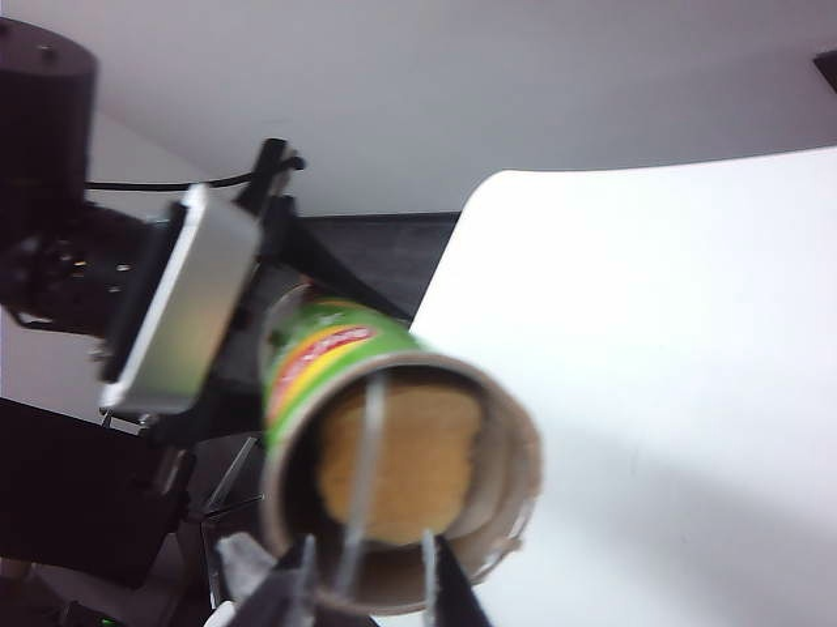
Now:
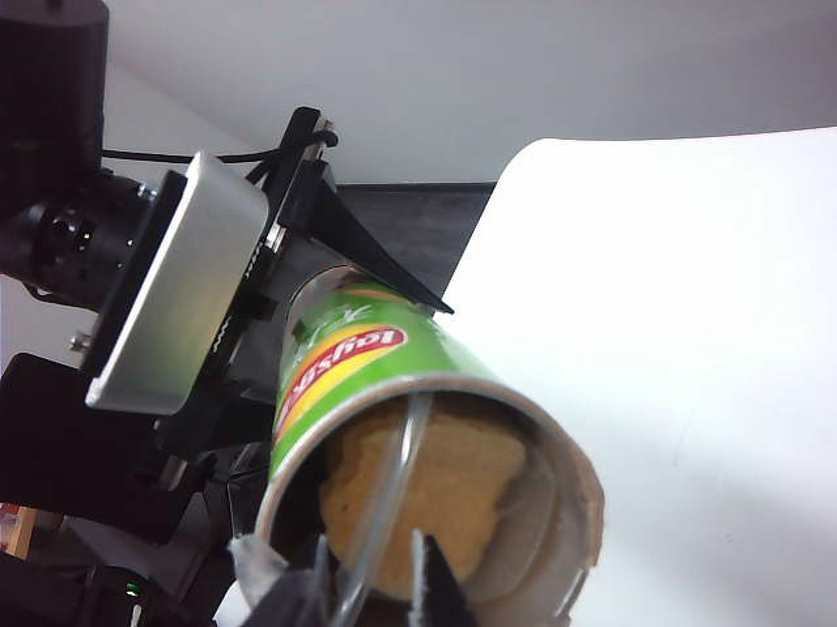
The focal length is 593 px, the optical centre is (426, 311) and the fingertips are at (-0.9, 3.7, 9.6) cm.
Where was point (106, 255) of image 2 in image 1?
[98, 279]
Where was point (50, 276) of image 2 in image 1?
[42, 303]
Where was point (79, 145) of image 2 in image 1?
[68, 181]
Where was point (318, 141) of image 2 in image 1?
[286, 169]
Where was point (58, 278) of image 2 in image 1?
[50, 305]
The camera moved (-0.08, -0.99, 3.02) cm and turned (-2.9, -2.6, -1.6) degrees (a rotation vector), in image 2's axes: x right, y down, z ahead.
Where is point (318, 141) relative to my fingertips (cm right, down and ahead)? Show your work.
Match in image 1: (286, 169)
Lens distortion: small
With the camera's turn undone = (286, 169) rotated by (2.9, 2.6, 1.6) degrees = (317, 135)
Disparity in y = 135 − 141 = -6 px, too small to triangulate
Depth by eye ≈ 25.2 cm
Right of the camera = (x − centre x) × depth ÷ focal length = (318 − 426) × 25.2 ÷ 593 = -4.6 cm
Down from the camera = (y − centre y) × depth ÷ focal length = (141 − 311) × 25.2 ÷ 593 = -7.2 cm
From the fingertips = (right, down, depth) − fingertips = (-4.6, -7.2, 25.2) − (-0.9, 3.7, 9.6) = (-3.7, -10.9, 15.6) cm
Between the fingers? no
